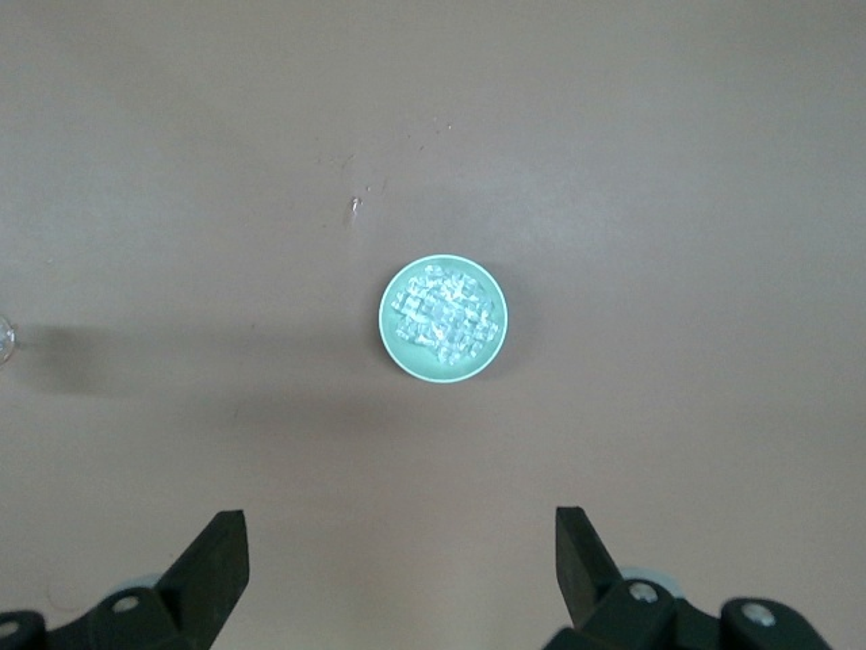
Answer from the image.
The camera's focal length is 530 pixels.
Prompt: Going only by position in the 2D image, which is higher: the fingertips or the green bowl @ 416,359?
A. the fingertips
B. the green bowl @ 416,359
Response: B. the green bowl @ 416,359

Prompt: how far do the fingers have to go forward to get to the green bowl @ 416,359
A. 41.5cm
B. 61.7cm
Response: A. 41.5cm

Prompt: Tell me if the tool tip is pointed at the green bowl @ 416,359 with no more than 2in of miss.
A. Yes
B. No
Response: A. Yes

